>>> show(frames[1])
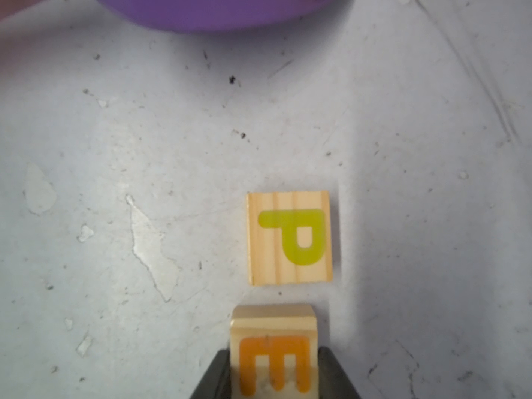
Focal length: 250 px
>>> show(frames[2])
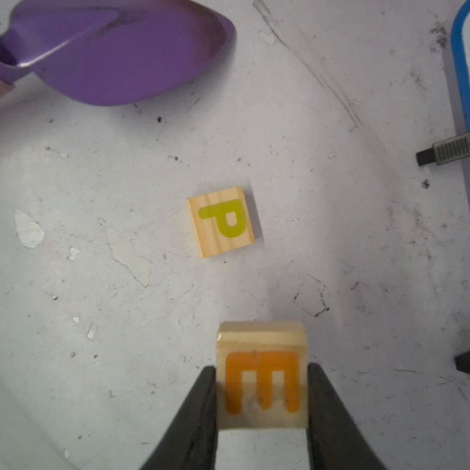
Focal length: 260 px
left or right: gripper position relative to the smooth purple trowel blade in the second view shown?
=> right
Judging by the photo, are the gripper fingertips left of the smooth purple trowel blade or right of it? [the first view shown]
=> right
